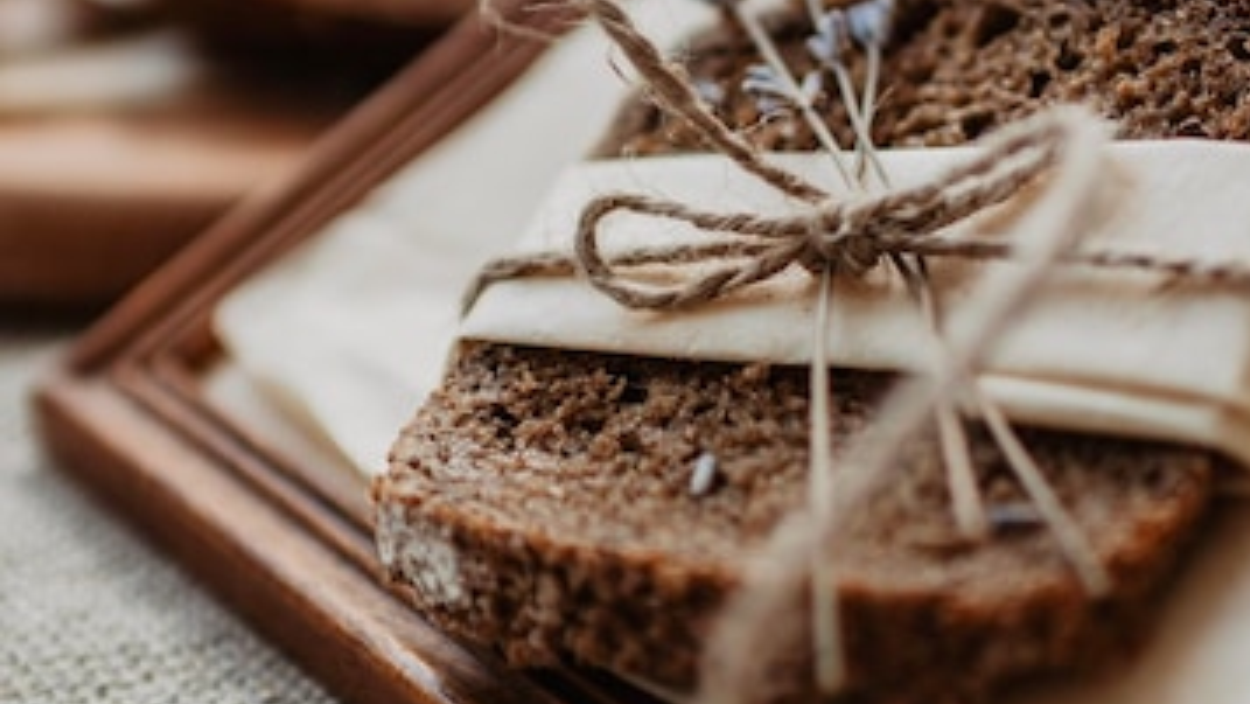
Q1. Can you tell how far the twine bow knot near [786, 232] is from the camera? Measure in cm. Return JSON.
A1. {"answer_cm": 41.1}

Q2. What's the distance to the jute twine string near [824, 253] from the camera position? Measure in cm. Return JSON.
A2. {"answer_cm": 40.8}

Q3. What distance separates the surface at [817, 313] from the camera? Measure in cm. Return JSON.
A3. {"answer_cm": 40.7}

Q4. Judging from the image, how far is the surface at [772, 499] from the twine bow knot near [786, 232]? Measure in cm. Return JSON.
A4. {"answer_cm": 3.2}

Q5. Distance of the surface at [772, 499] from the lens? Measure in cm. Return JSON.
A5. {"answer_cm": 39.6}

